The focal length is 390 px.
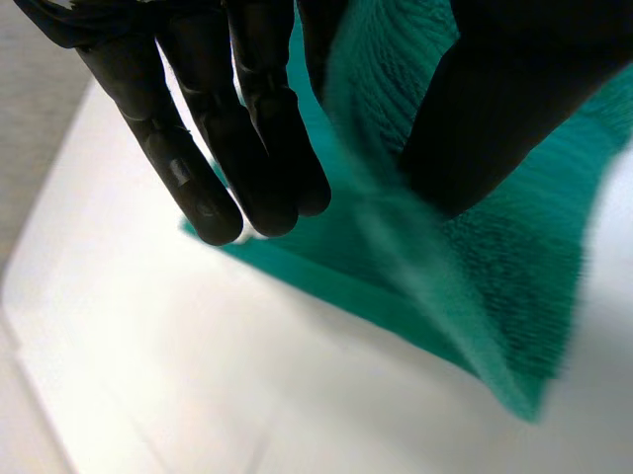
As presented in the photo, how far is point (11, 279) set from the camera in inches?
21.26

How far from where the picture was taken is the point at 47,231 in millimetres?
509

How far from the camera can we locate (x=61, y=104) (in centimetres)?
55.2

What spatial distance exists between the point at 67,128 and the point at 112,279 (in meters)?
0.318

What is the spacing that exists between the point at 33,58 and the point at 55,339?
14.78 inches

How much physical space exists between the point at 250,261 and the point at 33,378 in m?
0.324

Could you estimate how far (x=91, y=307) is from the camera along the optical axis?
0.394m

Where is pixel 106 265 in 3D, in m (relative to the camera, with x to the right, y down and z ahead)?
(-0.218, 0.026, 0.399)

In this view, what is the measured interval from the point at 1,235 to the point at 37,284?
0.129 metres

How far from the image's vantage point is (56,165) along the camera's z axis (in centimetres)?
55.9

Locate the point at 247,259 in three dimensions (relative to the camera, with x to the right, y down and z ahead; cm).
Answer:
(-5.2, 1.4, 29.1)

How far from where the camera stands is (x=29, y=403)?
40.5 cm

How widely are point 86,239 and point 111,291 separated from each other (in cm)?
9.9

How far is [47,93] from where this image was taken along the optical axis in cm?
53.6

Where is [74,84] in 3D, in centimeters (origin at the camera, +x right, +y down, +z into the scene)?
(-35.1, -22.6, 55.6)

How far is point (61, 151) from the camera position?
0.560 m

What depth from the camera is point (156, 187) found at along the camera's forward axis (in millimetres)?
382

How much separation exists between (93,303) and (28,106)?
327 millimetres
